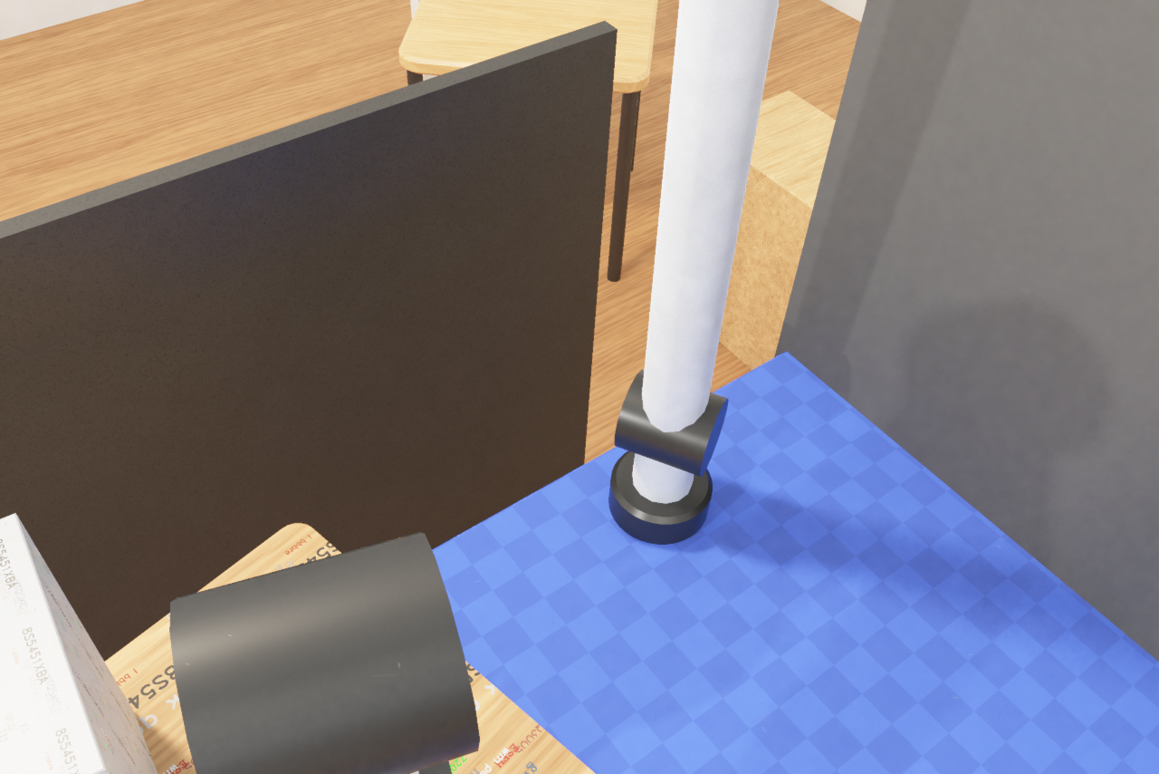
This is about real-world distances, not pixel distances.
Can you measure pixel (715,431) to pixel (653,392)? Round it. Answer in a sentence.
=> distance from pixel (715,431) to pixel (653,392) is roughly 3 inches
Estimate the camera's range to pixel (649,466). Round it. Answer in a sentence.
=> The camera is separated from pixel (649,466) by 30 inches.
i need the depth for pixel (320,313)
Round it. Answer in a sentence.
=> From the look of it, pixel (320,313) is 39 inches from the camera.
Compute the depth of pixel (396,146) in camera coordinates. Round it. Answer in a sentence.
=> The range from the camera to pixel (396,146) is 36 inches.
Would you say pixel (653,392) lies more than 10 inches from where the camera is? Reply YES or NO.
=> YES
Pixel (883,174) — depth? Round it. Answer in a sentence.
=> The camera is separated from pixel (883,174) by 31 inches.
